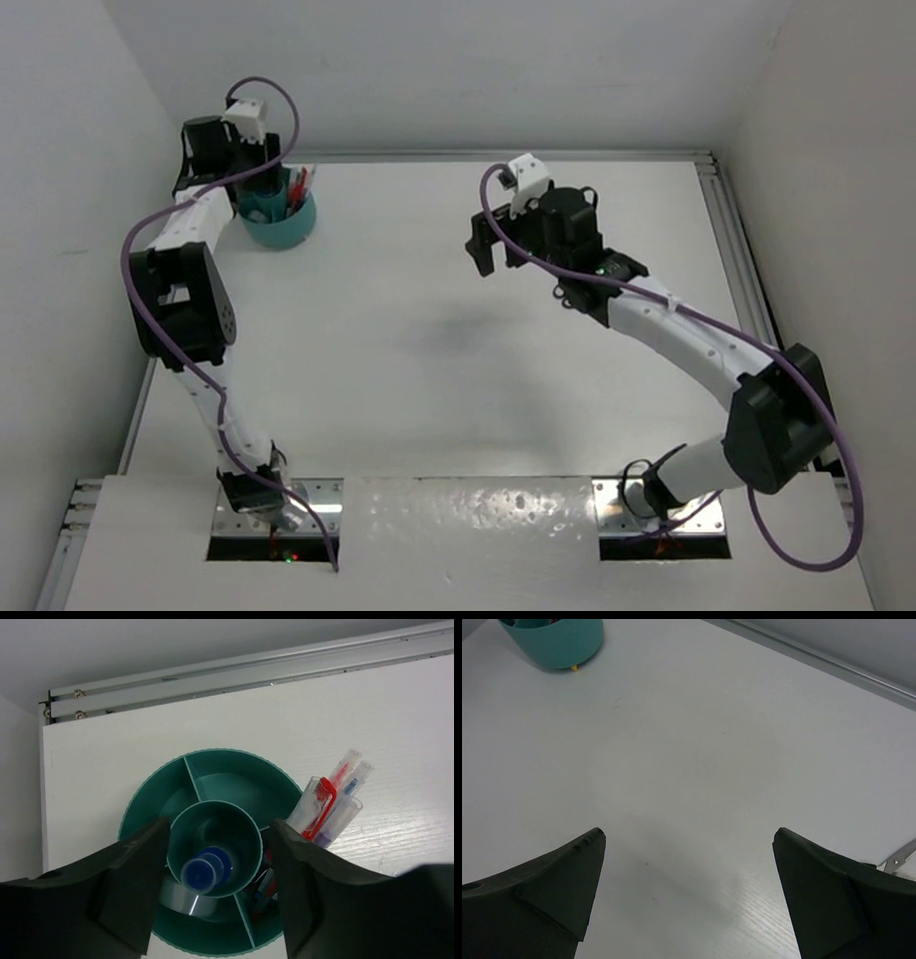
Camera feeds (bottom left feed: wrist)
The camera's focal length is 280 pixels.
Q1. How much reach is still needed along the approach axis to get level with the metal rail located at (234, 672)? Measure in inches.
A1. About 10.0 inches.

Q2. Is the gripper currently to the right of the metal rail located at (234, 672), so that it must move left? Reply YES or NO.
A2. NO

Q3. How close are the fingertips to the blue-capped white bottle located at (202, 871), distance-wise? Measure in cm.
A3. About 2.7 centimeters.

